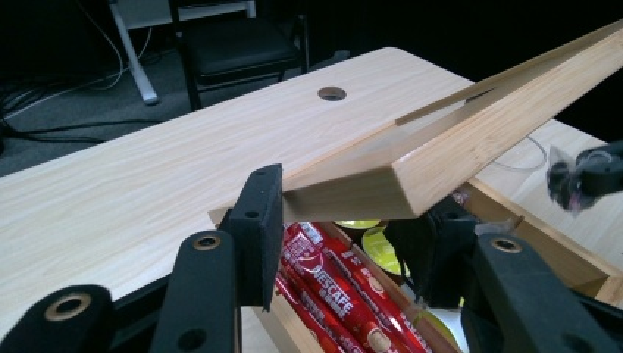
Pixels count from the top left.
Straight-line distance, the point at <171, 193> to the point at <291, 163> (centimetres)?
About 15.4 centimetres.
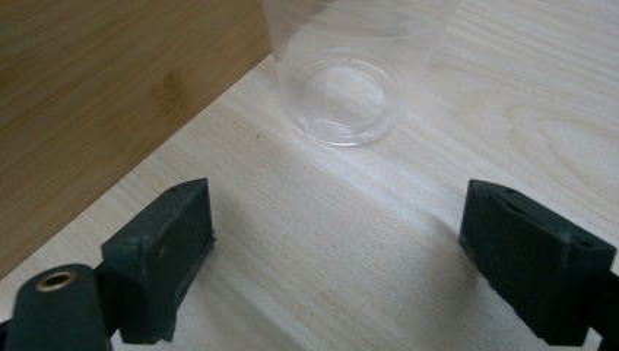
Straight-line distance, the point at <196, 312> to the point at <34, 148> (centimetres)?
About 6.2 centimetres.
